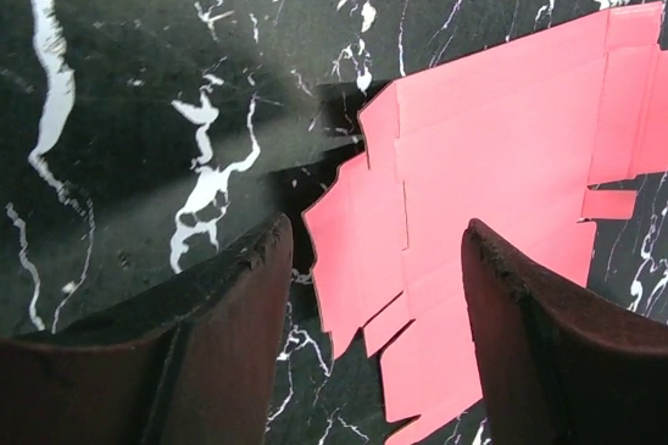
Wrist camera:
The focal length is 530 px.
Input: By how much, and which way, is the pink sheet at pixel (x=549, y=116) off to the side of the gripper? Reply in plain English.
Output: 8.1 centimeters right, approximately.
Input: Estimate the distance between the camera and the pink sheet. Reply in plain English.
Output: 25.2 centimeters from the camera.
